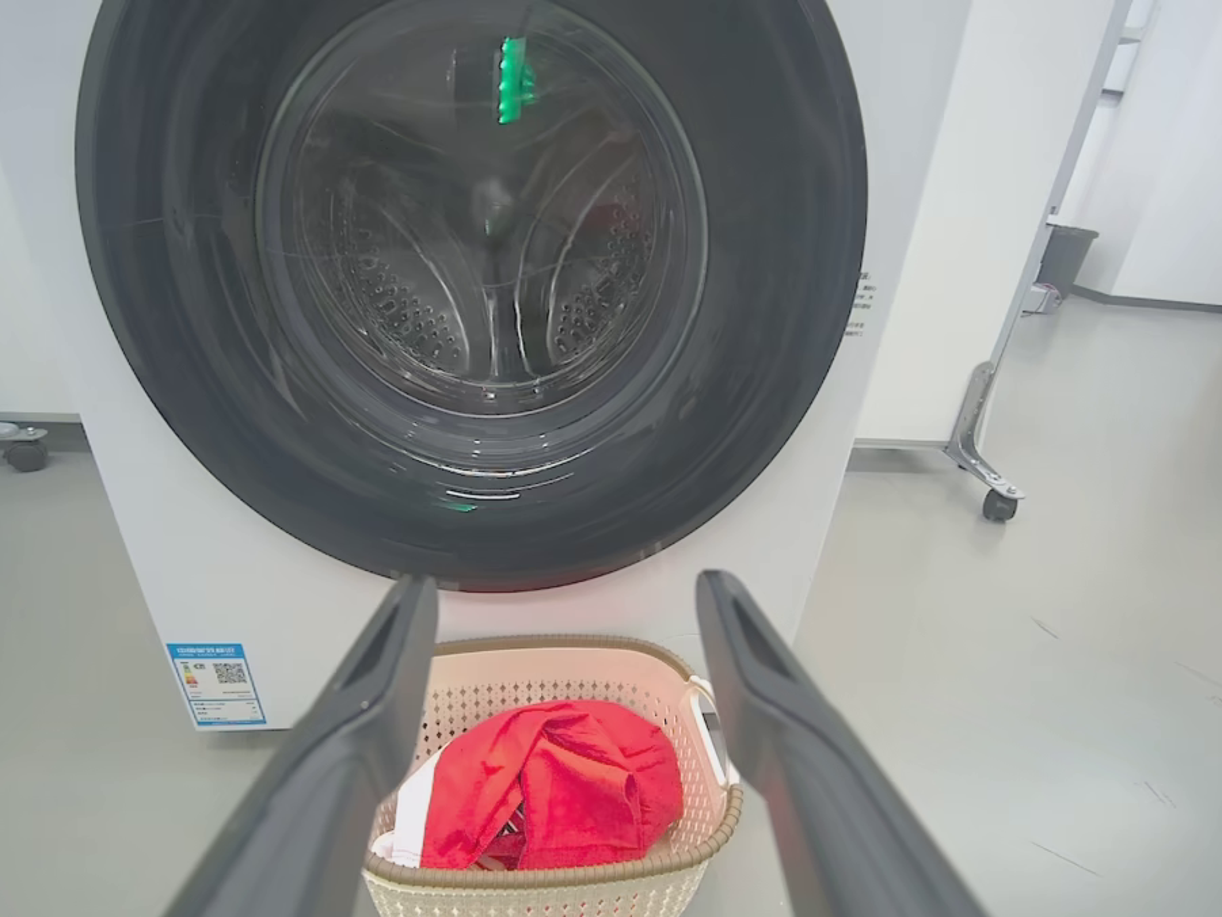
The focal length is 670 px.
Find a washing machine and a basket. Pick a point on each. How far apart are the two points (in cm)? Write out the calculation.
Washing machine: pixel (465, 246), depth ≈ 49.7 cm
Basket: pixel (460, 913), depth ≈ 43.9 cm
Offset in the image plane ≈ 47.0 cm
Depth offset = 49.7 − 43.9 = 5.8 cm
Straight-line distance = √(offset in the image plane² + depth offset²) = √(47.0² + 5.8²) = 47.4 cm
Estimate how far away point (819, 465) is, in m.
0.553
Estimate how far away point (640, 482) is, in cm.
51.2
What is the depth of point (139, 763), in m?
0.583
